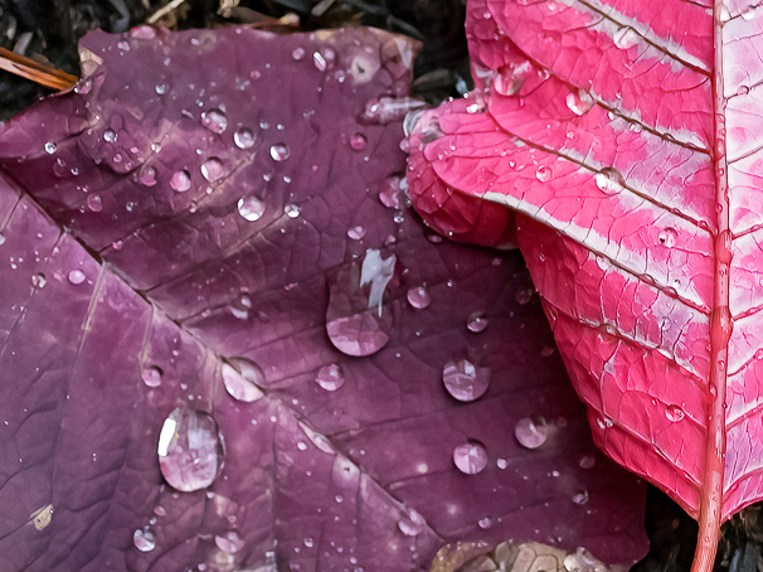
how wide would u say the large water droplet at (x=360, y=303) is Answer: roughly 0.7 cm
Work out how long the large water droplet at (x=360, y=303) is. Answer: roughly 1.1 cm
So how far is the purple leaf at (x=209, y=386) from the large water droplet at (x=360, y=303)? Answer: roughly 1.7 cm
